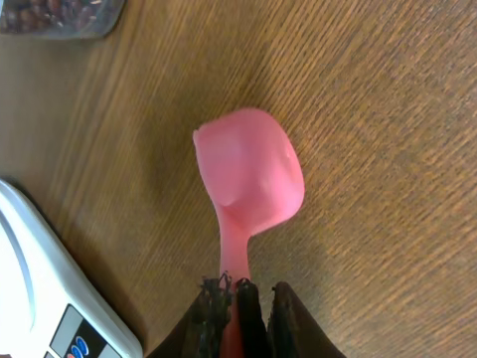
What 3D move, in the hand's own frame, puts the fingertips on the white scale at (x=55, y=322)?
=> Move 0.146 m to the left, 0.123 m down and 0.097 m forward.
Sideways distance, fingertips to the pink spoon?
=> About 0.001 m to the left.
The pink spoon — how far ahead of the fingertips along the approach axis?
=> Looks like 0.043 m.
